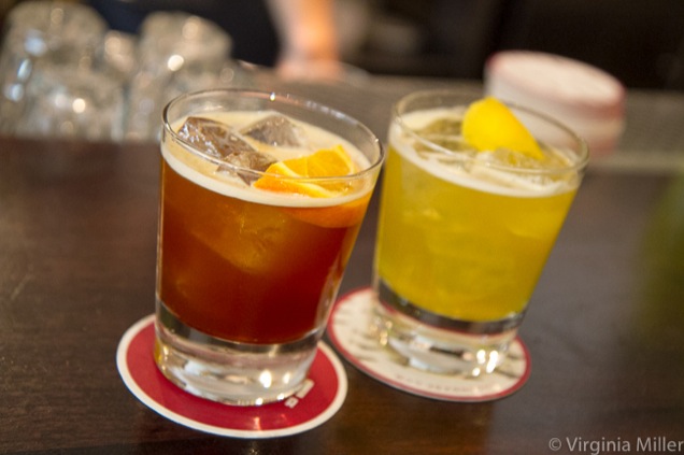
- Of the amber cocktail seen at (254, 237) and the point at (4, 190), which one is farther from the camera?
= point at (4, 190)
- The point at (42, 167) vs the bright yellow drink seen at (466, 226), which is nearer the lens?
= bright yellow drink seen at (466, 226)
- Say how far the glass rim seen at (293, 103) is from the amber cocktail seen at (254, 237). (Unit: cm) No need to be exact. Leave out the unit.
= 8
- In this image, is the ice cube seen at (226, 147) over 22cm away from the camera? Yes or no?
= yes
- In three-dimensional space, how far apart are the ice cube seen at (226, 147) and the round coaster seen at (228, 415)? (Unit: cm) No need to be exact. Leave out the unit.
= 10
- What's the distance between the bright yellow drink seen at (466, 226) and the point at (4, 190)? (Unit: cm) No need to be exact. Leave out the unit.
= 22
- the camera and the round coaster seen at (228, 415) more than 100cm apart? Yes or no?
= no
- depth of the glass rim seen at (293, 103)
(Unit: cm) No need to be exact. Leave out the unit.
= 56
